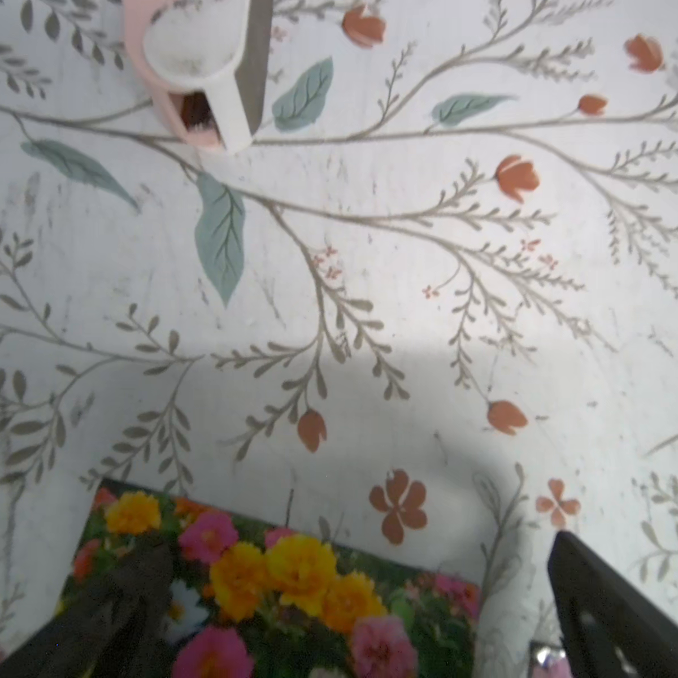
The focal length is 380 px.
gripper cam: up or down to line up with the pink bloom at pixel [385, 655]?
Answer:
down
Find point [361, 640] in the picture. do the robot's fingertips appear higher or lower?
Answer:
higher
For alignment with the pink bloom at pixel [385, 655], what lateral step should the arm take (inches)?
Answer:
right by 0.3
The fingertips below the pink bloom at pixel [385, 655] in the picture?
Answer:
no
